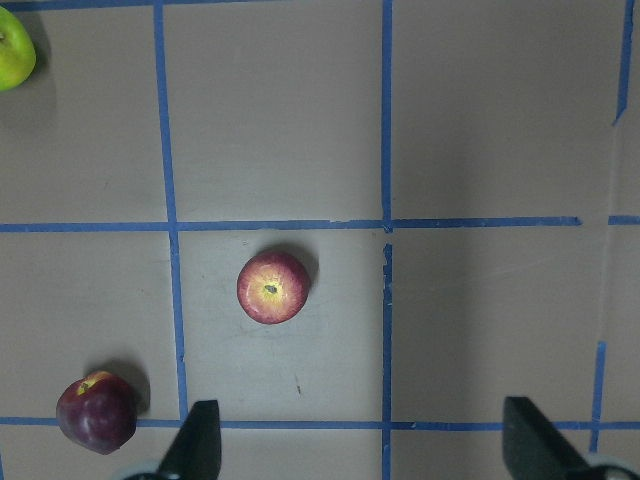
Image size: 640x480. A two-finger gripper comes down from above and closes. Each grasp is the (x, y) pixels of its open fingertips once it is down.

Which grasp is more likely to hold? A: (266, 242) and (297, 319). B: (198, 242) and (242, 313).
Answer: A

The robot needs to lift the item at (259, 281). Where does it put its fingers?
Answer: [[238, 262], [310, 307]]

